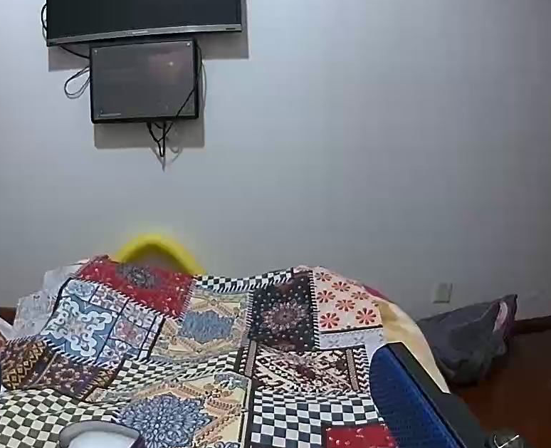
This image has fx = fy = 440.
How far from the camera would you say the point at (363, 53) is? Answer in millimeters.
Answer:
Approx. 1547 mm
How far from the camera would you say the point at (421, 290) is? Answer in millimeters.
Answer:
Approx. 1792 mm
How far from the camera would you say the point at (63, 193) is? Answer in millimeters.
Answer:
Approx. 1547 mm
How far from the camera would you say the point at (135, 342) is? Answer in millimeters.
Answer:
Approx. 751 mm
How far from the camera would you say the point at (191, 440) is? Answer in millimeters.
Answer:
Approx. 449 mm
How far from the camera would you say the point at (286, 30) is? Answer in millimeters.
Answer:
Approx. 1502 mm
